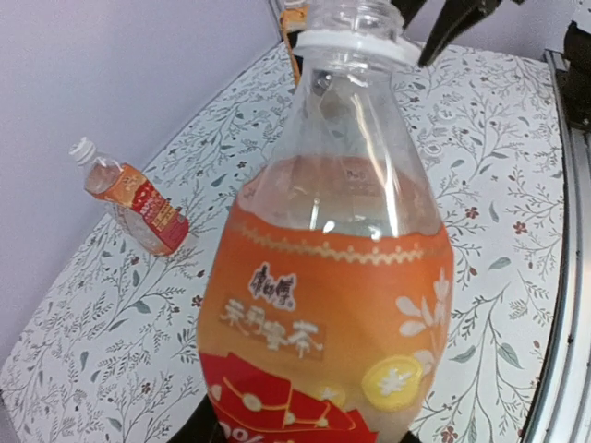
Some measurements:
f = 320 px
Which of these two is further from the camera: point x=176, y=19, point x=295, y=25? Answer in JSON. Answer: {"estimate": "point x=176, y=19"}
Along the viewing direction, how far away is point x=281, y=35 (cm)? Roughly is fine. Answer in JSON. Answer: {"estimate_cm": 86}
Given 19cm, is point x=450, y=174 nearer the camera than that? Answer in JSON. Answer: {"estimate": false}
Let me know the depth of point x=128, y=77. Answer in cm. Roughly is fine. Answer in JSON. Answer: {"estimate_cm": 53}
